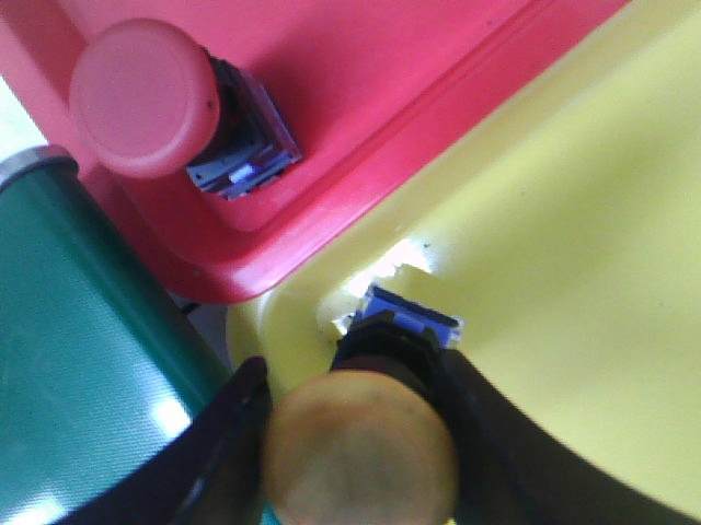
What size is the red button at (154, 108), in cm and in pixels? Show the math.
Physical size ~ 3.7 cm
Endpoints: (95, 41), (195, 154)
Size in pixels = sqrt((195 - 95)**2 + (154 - 41)**2) = 151 px
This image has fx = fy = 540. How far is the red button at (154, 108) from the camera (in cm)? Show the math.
Distance = focal length * physical size / size in pixels = 540 * 3.7 / 151 = 13.2 cm
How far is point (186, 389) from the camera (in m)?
0.15
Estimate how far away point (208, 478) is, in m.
0.07
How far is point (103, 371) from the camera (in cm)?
14.9
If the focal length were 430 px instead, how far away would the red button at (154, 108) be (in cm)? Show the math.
Distance = focal length * physical size / size in pixels = 430 * 3.7 / 151 = 10.5 cm
